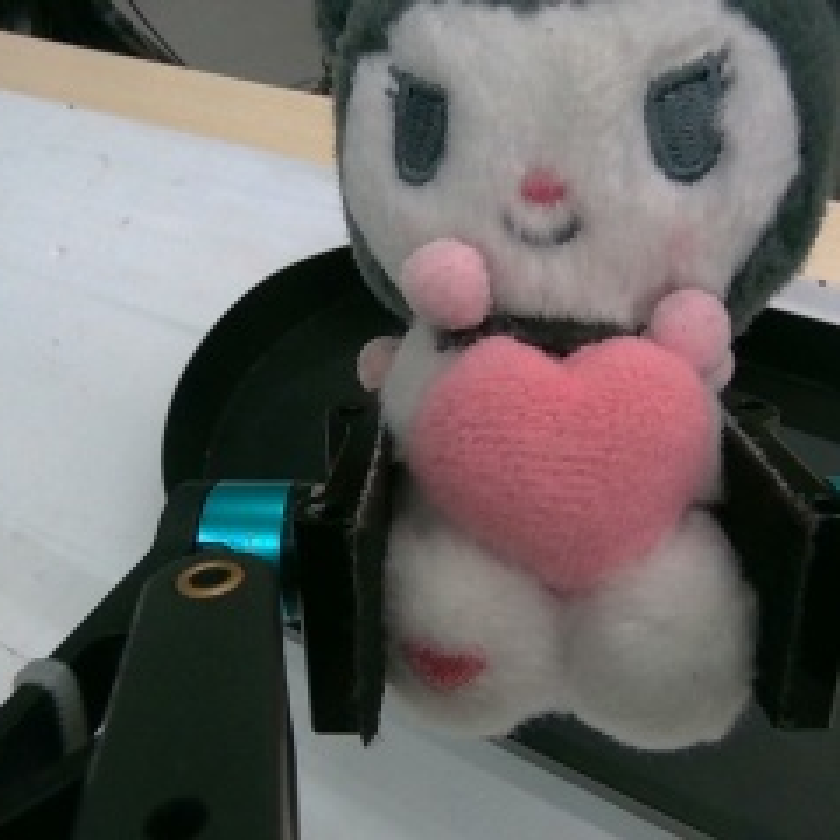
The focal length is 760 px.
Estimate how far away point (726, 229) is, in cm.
8.0
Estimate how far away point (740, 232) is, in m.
0.08
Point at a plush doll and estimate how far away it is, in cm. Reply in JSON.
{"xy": [586, 138], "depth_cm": 7.5}
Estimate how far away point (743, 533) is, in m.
0.09
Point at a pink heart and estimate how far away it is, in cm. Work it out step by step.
Location: (561, 446)
Edges: (459, 362), (677, 521)
Size in pixels = √((677 - 459)² + (521 - 362)²) = 270 px
Physical size ≈ 2.8 cm
Depth = focal length · physical size / size in pixels = 760 · 2.8 / 270 = 7.9 cm
